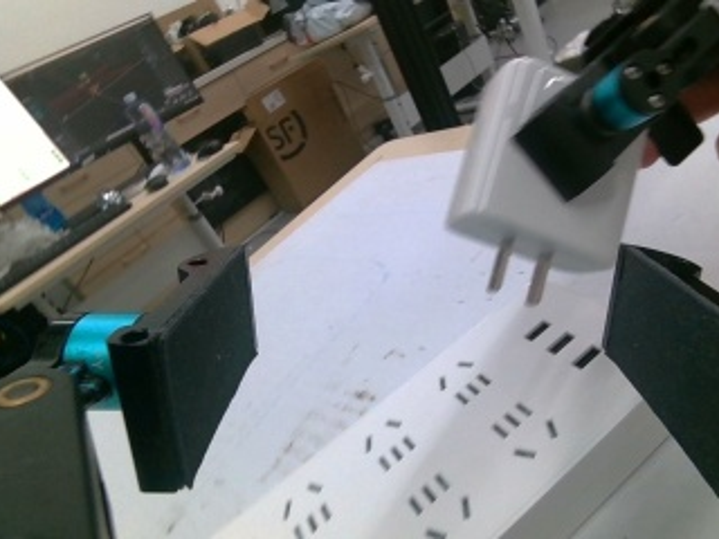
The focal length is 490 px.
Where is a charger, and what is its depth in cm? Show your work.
Pixel: (511, 209)
Edge pixels: (462, 160), (626, 208)
Size in the image = √((626 - 462)² + (208 - 160)²) = 171 px
Physical size ≈ 4.7 cm
Depth = focal length · physical size / size in the image = 490 · 4.7 / 171 = 13.5 cm
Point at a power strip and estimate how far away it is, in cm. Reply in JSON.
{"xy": [497, 448], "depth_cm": 18.2}
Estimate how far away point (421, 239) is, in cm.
40.4
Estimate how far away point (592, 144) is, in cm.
12.7
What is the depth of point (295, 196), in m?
2.60
